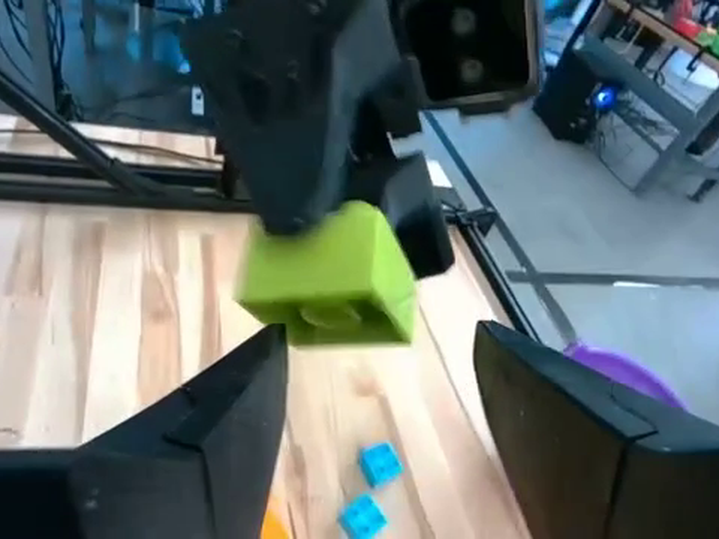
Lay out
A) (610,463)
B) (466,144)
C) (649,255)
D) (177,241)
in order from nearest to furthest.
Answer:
1. (610,463)
2. (177,241)
3. (649,255)
4. (466,144)

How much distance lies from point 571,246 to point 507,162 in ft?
2.335

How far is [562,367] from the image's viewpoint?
3.20 inches

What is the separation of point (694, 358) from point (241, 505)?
8.309 feet

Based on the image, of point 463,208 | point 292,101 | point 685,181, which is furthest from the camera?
point 685,181

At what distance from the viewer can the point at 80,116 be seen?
1677 mm

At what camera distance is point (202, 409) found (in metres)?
0.066

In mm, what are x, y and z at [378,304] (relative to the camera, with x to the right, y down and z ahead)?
(4, 7, 99)

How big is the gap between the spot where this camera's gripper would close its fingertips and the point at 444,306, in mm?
588

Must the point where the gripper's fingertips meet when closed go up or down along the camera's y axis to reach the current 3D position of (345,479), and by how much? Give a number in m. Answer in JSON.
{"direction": "down", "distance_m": 0.187}

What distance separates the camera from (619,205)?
2.930 meters

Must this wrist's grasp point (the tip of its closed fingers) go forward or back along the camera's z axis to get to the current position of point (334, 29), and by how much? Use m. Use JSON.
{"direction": "forward", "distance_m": 0.019}

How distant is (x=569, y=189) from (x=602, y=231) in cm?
37.5

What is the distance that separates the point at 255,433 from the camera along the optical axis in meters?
0.078

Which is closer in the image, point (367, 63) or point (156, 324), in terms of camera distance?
point (367, 63)

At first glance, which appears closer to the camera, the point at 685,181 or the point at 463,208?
the point at 463,208

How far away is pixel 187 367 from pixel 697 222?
3.466 metres

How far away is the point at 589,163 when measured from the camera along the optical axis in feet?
10.623

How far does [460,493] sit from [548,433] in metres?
0.477

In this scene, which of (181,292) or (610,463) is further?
(181,292)

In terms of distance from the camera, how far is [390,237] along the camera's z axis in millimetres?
107

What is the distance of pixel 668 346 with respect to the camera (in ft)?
6.972

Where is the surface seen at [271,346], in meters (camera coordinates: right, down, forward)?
(-0.016, 0.014, 0.091)

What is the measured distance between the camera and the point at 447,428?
54.9 cm

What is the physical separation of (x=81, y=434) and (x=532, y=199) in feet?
8.547

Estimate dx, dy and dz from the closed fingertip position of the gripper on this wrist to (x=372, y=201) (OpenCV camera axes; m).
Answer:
(-0.003, -0.040, 0.048)

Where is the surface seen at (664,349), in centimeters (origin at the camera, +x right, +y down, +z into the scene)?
(130.2, 34.2, 211.0)
